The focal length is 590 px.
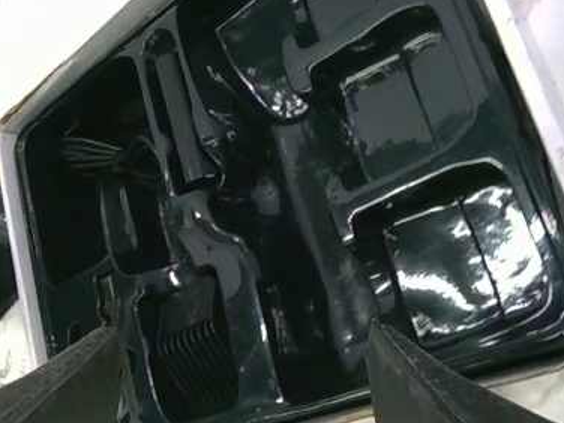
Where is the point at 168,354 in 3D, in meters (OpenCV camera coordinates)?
(-0.052, 0.065, 0.263)

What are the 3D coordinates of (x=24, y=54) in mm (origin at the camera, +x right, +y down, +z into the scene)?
(-144, -87, 332)

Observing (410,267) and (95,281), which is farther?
(95,281)

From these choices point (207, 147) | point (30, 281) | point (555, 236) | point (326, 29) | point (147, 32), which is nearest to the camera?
point (555, 236)

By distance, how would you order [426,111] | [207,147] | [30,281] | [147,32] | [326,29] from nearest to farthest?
[426,111]
[326,29]
[207,147]
[147,32]
[30,281]

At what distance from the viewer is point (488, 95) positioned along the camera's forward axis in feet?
0.623

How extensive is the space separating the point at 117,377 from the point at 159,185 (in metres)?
0.165

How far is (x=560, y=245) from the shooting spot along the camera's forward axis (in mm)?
174

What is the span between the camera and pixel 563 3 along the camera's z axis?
229 millimetres

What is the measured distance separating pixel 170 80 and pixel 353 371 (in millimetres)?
153

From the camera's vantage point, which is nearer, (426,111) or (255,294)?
(426,111)

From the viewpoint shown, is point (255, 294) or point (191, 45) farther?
point (191, 45)

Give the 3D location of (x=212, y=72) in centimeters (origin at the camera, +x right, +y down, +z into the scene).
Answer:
(-3.1, -6.0, 26.3)

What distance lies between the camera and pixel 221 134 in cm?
25.5

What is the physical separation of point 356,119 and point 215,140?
65mm

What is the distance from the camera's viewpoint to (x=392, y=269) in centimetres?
21.2

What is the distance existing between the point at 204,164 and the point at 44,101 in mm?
122

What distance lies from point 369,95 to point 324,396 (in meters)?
0.112

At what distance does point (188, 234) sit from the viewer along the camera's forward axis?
258mm

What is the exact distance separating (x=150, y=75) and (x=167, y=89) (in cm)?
1.4

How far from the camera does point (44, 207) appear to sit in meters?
0.314

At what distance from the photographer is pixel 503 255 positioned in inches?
7.36

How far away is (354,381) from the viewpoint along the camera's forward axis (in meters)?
0.210
